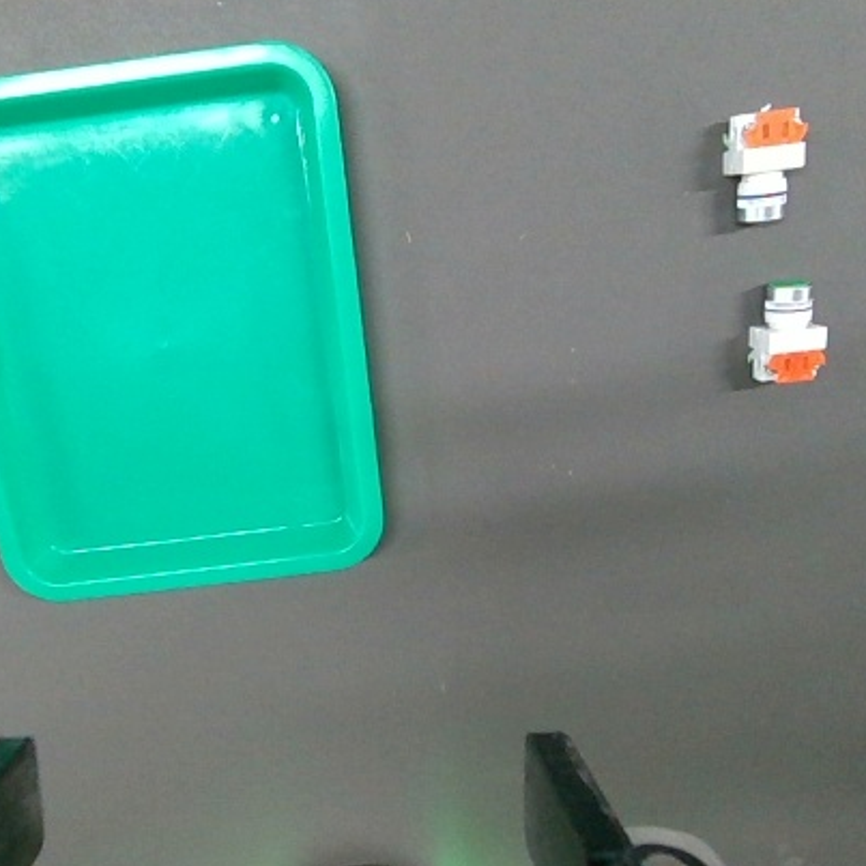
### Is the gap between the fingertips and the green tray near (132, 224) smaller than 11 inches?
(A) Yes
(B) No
(B) No

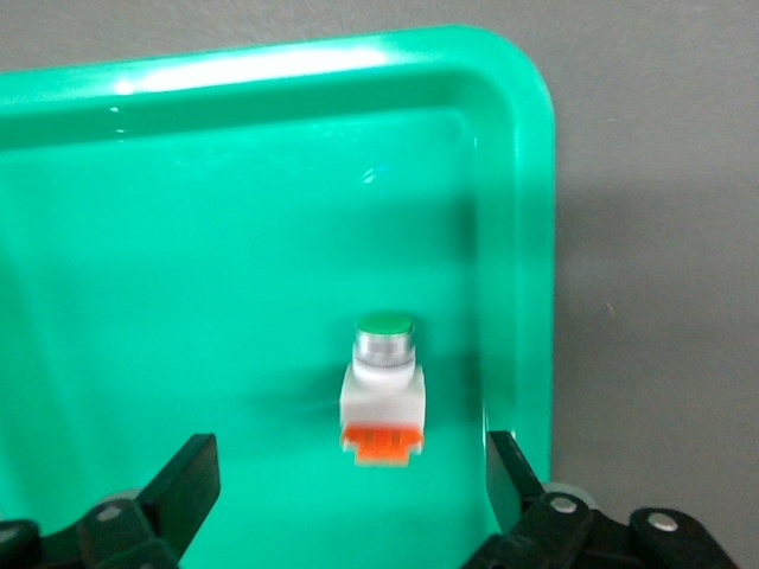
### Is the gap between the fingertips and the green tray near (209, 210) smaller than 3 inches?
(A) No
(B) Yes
(A) No

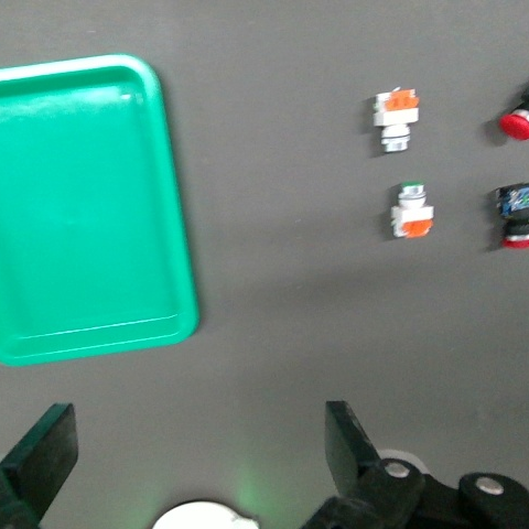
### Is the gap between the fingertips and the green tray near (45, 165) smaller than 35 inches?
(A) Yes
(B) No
(A) Yes

